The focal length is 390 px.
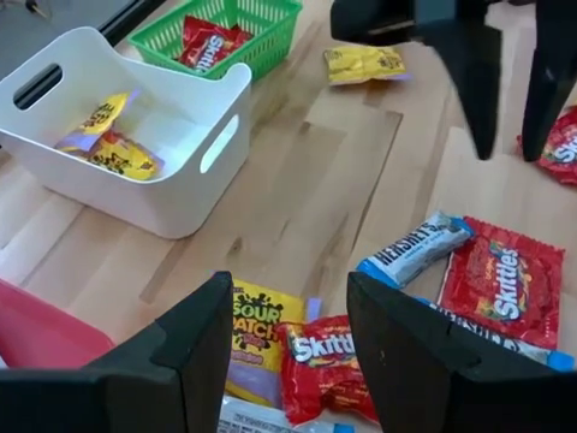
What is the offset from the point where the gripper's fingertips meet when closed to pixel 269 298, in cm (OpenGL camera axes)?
(-1.4, -3.6, -15.7)

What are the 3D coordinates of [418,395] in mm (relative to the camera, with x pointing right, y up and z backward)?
(23, -32, -71)

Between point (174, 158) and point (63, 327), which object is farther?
point (174, 158)

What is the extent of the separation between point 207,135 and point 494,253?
222 millimetres

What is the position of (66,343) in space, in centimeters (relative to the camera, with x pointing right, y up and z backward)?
(-15.3, -8.7, -25.3)

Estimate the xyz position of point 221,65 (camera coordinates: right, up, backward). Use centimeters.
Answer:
(-6.1, 13.7, -34.9)

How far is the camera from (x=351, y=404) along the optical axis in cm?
22.7

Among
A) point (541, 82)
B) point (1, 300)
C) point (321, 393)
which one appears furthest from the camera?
point (1, 300)

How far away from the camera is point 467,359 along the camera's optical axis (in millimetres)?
63

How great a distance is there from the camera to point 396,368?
0.259ft

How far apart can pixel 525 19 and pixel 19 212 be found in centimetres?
58.9

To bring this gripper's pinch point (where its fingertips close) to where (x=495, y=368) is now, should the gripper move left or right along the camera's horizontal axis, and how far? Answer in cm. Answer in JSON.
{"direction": "right", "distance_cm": 3.0}

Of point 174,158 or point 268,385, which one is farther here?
point 174,158

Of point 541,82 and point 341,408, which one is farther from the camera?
point 341,408

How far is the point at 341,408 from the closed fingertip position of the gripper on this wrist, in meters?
0.153

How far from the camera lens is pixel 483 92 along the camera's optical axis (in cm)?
21.2

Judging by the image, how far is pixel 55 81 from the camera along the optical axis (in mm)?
350

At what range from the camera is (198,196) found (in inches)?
11.27

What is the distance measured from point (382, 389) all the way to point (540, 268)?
25.7cm

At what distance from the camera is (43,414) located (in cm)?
3.4

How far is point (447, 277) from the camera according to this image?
285mm

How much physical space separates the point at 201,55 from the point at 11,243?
253 millimetres

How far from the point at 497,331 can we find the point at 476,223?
8.6 centimetres

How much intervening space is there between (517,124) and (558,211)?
0.101 metres

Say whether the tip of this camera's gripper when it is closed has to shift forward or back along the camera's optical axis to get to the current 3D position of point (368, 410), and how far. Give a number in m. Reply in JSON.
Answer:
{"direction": "forward", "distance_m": 0.118}

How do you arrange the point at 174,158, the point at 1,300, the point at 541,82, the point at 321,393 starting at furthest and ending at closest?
the point at 174,158 → the point at 1,300 → the point at 321,393 → the point at 541,82

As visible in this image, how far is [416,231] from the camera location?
0.973 ft
